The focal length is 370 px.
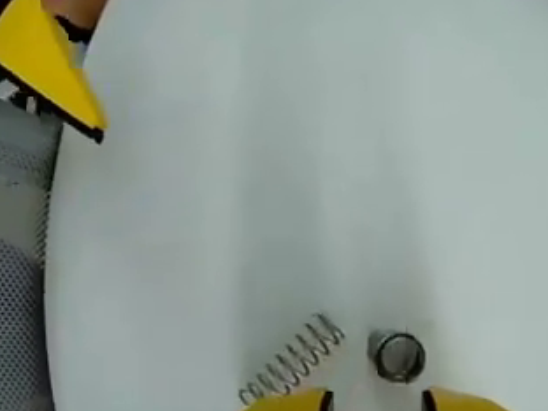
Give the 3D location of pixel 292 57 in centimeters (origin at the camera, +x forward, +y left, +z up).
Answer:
(20.0, -0.7, 8.4)

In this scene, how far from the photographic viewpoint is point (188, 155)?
0.631 ft

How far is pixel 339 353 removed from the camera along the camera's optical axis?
0.145 metres

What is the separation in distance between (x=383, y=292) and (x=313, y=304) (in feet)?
0.100

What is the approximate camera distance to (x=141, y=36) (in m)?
0.238

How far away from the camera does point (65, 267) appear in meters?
0.190

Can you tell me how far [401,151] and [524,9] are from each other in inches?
5.88

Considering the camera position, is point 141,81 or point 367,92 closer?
point 367,92

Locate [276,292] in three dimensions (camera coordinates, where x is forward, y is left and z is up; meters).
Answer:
(0.159, 0.000, -0.037)

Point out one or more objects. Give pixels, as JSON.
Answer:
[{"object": "sleeved pin", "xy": [397, 355]}]

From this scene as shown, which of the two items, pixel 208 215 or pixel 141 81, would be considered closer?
pixel 208 215

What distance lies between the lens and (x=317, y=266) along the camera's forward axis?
0.521ft

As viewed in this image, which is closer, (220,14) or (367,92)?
(367,92)

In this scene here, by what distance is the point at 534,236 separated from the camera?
140 mm

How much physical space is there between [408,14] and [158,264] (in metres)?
0.198

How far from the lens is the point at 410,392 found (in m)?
0.133

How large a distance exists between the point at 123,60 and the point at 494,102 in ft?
0.773

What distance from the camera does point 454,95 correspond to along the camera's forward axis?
0.563 feet
